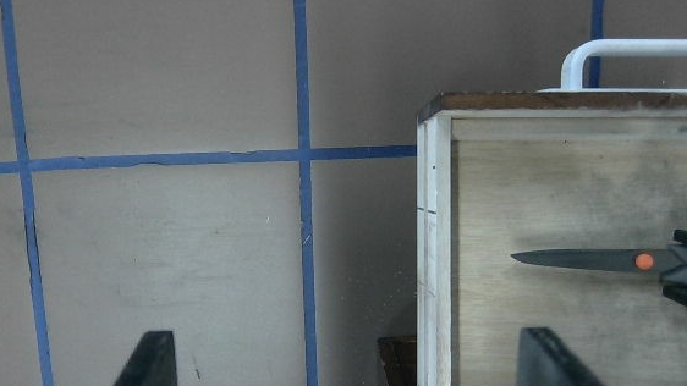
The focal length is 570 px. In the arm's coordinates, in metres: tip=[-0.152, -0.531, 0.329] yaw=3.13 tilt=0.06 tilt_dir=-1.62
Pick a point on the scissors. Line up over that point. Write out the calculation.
Scissors: at (666, 264)
Where the gripper would land: (327, 186)
Gap right in the picture ≈ 0.211 m
Gap up in the picture ≈ -0.037 m
Picture right, in the arm's axes = (cos(yaw), sin(yaw)) = (cos(3.13), sin(3.13)) = (-1.000, 0.012)
Picture up, in the arm's axes = (-sin(yaw), cos(yaw)) = (-0.012, -1.000)
Move = gap right × picture right + gap up × picture up = 0.211 × (-1.000, 0.012) + (-0.037) × (-0.012, -1.000) = (-0.211, 0.040) m
Goal = tip + move = (-0.152, -0.531) + (-0.211, 0.040) = (-0.363, -0.491) m
Distance to move = √((-0.211)² + 0.040²) = 0.215 m
Lined up already (within 0.02 m)? 0.215 ≥ 0.02, so no
